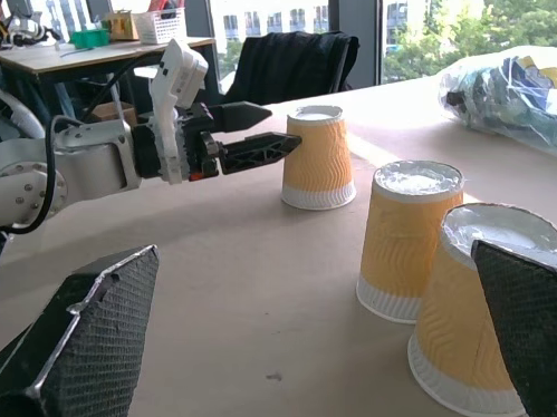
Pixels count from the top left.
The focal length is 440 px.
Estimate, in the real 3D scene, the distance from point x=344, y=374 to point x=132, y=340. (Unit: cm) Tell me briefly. A string stretched from point x=344, y=374 to point x=132, y=340 would measure 18.8 cm.
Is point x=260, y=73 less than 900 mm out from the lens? No.
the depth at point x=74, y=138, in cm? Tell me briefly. The distance between the lens and point x=74, y=138 is 35.5 cm.
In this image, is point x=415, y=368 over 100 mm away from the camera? Yes.
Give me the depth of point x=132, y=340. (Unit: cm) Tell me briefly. Along the camera's viewing axis, point x=132, y=340 is 8.4 cm out.
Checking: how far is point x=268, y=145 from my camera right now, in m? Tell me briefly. The z-distance from the camera to point x=268, y=145 is 0.383 m.
